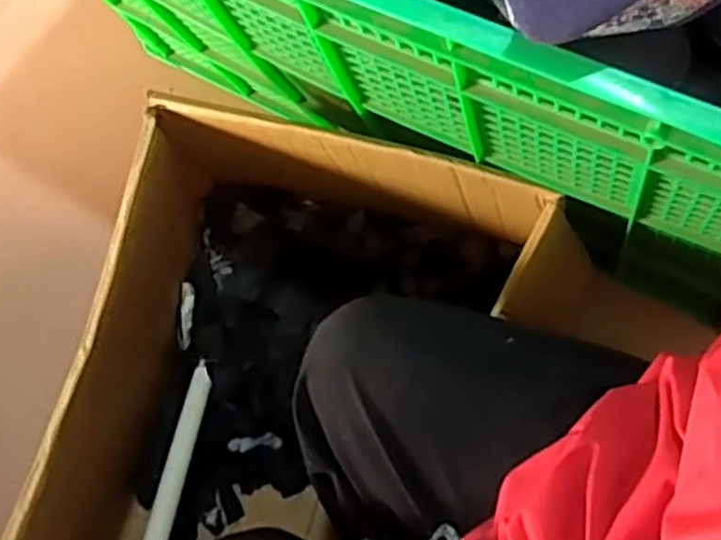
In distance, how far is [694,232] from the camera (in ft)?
2.027

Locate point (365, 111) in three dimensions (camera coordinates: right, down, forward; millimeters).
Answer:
(9, -164, 744)

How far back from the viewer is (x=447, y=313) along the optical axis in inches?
23.40

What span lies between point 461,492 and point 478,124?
293 millimetres

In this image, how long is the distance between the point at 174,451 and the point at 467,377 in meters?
0.448

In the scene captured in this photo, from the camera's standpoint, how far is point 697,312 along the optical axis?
0.851 metres

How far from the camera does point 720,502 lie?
0.345m

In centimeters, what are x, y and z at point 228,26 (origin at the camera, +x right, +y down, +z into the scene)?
(-12.6, -24.7, 74.4)

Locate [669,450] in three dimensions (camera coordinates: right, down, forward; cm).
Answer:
(18.1, 10.4, 42.2)

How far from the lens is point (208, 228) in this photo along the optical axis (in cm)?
95.7

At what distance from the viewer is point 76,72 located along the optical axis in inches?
48.63

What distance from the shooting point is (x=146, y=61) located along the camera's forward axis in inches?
47.45

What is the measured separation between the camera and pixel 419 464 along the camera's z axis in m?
0.578

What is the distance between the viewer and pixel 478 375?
22.60 inches
